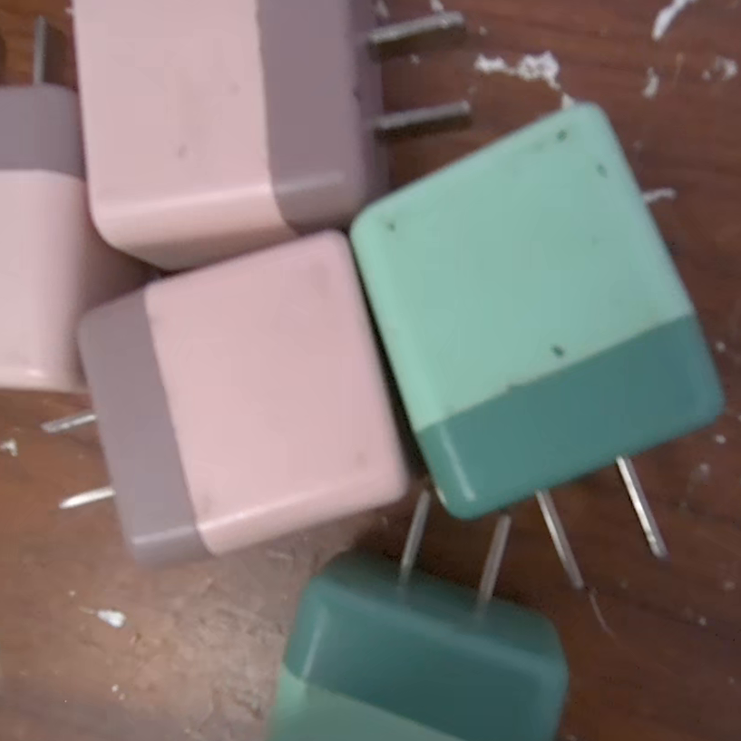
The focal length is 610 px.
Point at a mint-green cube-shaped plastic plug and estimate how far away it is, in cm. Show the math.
Position in the image: (529, 298)
Edge pixels: (467, 156), (594, 470)
Span in pixels = √((594 − 467)² + (470 − 156)²) = 339 px
Real span ≈ 4.8 cm
Distance = focal length × real span ÷ span in pixels = 610 × 4.8 ÷ 339 = 8.6 cm
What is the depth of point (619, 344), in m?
0.089
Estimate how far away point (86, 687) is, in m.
0.130
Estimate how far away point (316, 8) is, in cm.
9.9
